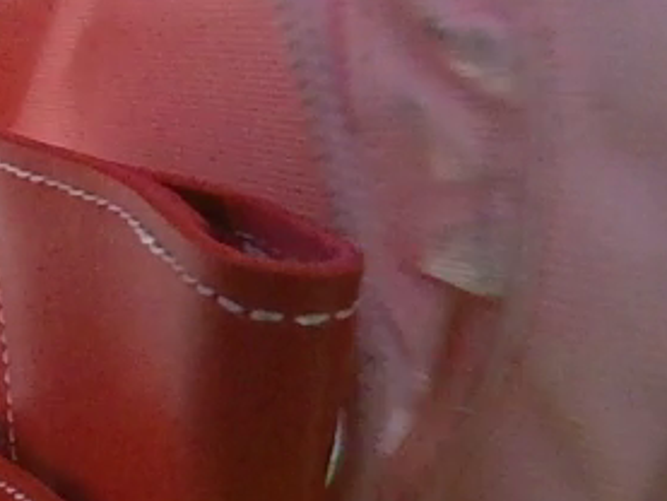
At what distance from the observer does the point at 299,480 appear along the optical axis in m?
0.076

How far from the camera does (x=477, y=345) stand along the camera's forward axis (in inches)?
3.73

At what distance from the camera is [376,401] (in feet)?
0.323

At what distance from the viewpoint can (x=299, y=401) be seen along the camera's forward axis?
0.075 meters

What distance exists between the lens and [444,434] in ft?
0.317

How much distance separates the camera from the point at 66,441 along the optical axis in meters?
0.104

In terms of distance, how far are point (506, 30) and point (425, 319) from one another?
2.9 centimetres

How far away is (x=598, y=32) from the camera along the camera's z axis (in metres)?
0.090

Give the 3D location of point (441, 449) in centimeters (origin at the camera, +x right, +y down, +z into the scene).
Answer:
(1.1, 2.0, 9.7)

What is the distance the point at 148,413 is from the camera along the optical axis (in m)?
0.089

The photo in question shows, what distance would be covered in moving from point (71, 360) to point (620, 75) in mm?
62

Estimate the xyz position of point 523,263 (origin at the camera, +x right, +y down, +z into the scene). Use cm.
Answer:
(1.8, 0.1, 9.2)

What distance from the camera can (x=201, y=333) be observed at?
7.5 cm

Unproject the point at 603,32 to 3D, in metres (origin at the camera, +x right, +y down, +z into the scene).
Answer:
(0.024, -0.020, 0.090)

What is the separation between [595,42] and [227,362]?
0.046 meters
